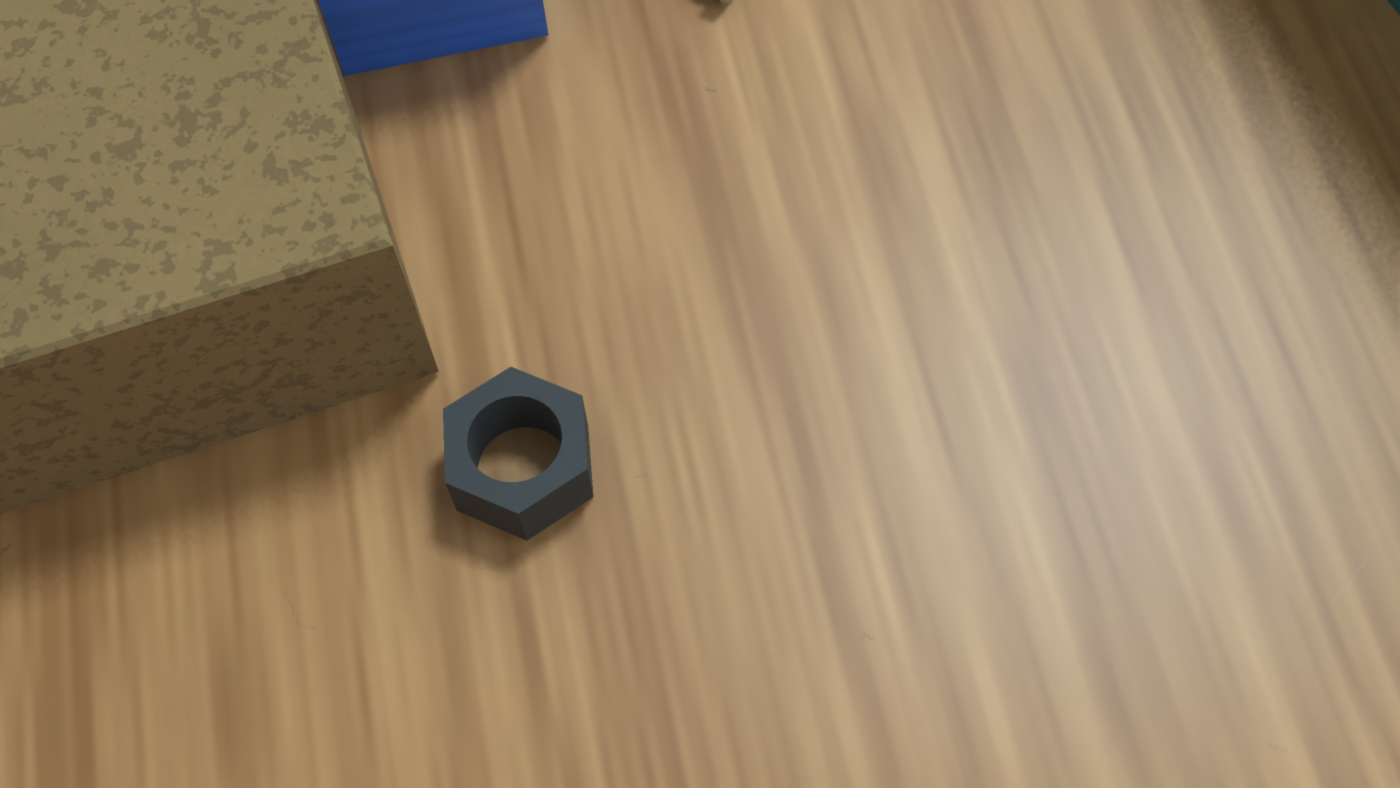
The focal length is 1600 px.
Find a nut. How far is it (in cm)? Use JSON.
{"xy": [499, 416], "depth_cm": 22.5}
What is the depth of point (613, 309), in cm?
23.8
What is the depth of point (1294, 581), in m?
0.217
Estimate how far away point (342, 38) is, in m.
0.250
